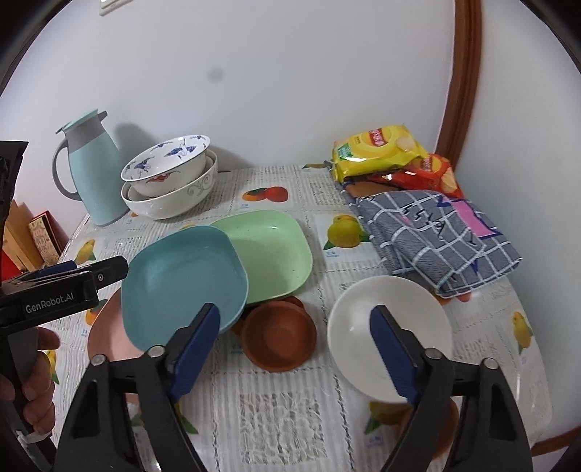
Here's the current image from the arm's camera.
1. Distance of the counter at (276, 410) from the lens? Reply in plain English.
About 17.1 cm from the camera.
2. Where along the depth axis is the teal plate at (182, 280), counting from the camera? Reply in plain English.
The camera is 23.1 cm from the teal plate at (182, 280).
3. How far from the camera would you say the surface at (151, 165) is? Reply in plain English.
The depth is 37.3 cm.
